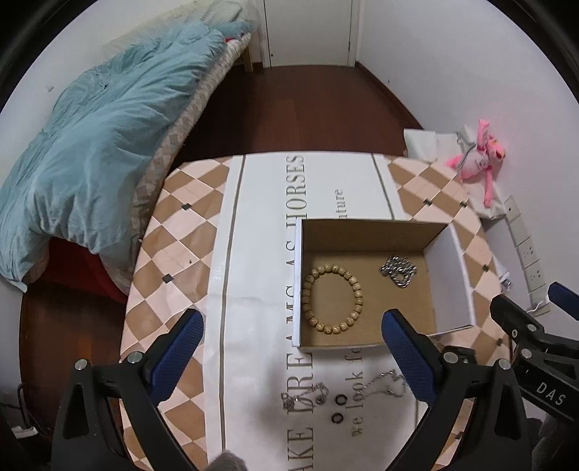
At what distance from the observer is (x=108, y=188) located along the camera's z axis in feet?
0.83

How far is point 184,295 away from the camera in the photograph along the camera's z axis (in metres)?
0.25

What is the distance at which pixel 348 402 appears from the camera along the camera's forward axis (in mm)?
192

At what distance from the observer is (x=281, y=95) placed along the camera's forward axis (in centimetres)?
132.1

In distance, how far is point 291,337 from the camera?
0.23m

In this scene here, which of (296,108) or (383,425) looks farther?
(296,108)

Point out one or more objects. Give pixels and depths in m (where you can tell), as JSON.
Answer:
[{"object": "thin silver necklace", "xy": [385, 384]}, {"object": "round wooden bead bracelet", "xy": [333, 298]}, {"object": "table", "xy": [169, 232], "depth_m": 0.297}, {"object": "heaped steel link chain", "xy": [398, 272]}, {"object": "rumpled teal quilt", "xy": [94, 152]}, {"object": "white printed paper sheet", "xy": [261, 225], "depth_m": 0.297}]

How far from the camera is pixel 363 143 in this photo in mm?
1038

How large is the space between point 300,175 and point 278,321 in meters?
0.22

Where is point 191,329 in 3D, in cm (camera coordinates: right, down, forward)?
(-4.7, 3.9, 9.2)

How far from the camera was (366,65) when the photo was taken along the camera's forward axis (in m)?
1.49

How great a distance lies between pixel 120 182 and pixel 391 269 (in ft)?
1.39

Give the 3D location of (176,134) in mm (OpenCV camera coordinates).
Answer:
(-291, -285, 462)

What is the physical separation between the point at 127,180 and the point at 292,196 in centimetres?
28.5

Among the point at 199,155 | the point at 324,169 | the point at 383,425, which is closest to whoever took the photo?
the point at 383,425

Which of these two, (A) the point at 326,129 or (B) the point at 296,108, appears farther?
(B) the point at 296,108

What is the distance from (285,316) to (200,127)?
135.7 centimetres

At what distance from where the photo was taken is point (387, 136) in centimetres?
107.9
